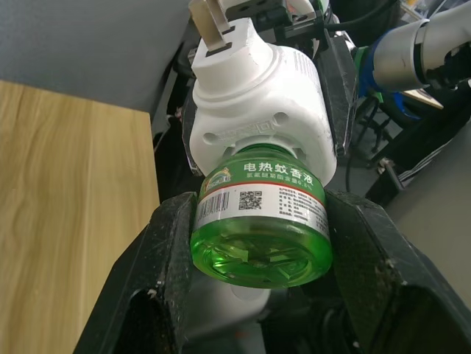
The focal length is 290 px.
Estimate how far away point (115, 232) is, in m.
0.379
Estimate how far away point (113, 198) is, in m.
0.416
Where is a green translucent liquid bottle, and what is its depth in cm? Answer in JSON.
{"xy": [260, 235], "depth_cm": 7.4}
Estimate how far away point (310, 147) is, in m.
0.104
